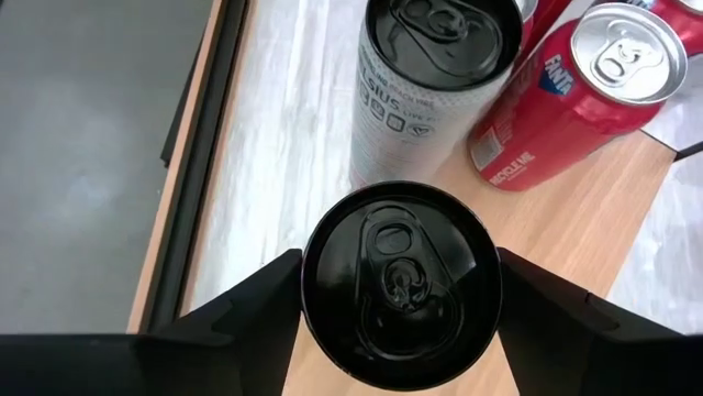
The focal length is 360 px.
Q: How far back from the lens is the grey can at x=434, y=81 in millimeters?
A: 118mm.
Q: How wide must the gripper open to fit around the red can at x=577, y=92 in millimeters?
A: 59mm.
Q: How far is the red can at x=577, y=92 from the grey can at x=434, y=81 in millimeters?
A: 93mm.
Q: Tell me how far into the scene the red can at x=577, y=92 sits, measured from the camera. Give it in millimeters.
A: 166mm.
